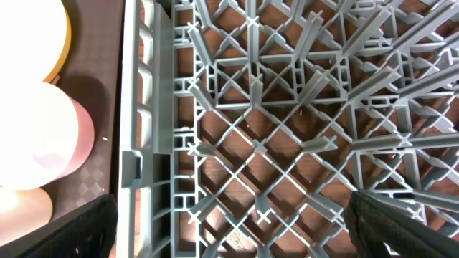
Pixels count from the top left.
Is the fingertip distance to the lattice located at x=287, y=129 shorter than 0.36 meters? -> yes
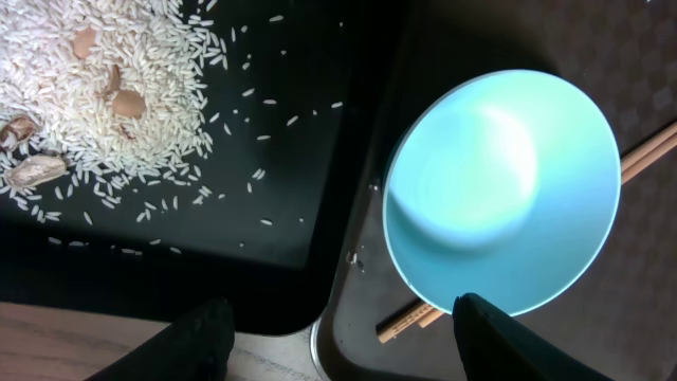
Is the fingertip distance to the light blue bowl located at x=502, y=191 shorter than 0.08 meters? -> no
